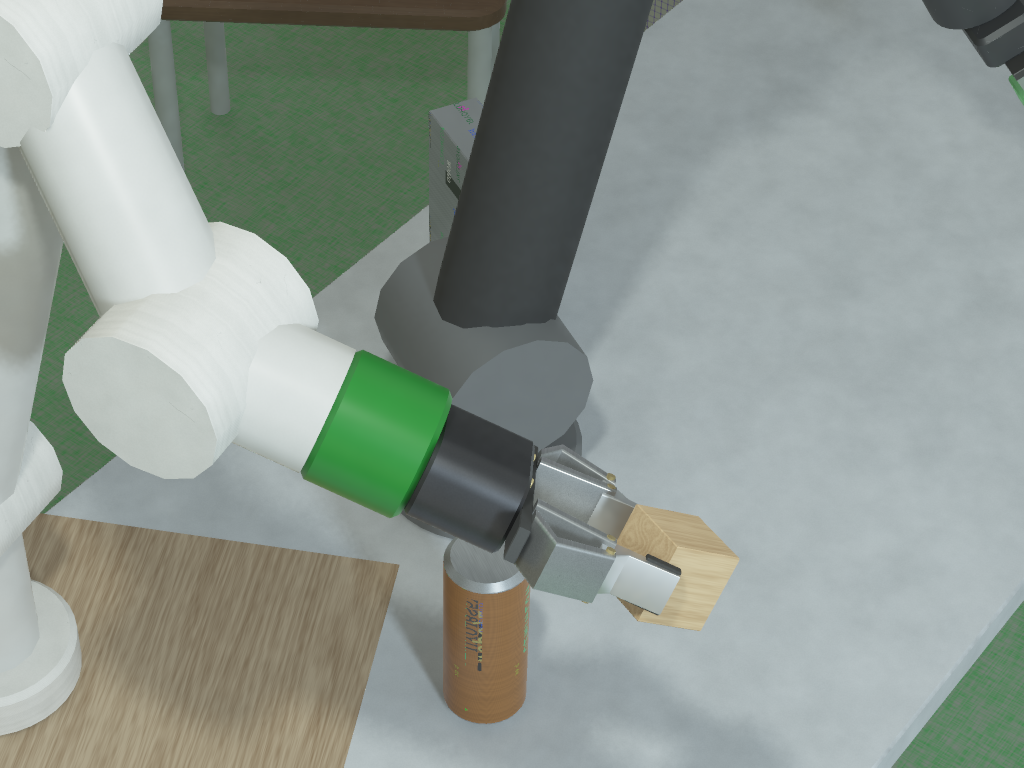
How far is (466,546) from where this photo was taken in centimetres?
141.8

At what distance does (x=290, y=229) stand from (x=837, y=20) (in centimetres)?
125.3

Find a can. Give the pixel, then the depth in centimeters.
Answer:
(484,634), 142.3 centimeters

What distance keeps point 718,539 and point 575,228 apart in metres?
0.39

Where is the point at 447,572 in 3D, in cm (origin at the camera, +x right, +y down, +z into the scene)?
(-3.9, 11.3, 140.8)

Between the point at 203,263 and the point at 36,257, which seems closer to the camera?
the point at 203,263

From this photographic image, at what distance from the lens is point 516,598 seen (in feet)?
4.63

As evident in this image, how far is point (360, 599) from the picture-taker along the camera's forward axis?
5.125 feet

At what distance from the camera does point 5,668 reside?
1.47 metres

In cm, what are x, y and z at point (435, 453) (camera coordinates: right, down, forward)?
(-3.5, 3.2, 108.8)

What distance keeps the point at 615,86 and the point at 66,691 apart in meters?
0.51

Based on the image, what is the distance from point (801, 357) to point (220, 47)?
1.69 meters

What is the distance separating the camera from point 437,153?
1673 millimetres

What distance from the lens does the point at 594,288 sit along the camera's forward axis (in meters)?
1.79

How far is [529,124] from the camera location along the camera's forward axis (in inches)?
55.75

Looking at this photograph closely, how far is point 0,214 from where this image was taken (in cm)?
115.9

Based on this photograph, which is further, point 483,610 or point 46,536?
point 46,536

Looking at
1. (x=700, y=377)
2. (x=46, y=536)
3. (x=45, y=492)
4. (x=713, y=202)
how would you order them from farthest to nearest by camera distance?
1. (x=713, y=202)
2. (x=700, y=377)
3. (x=46, y=536)
4. (x=45, y=492)
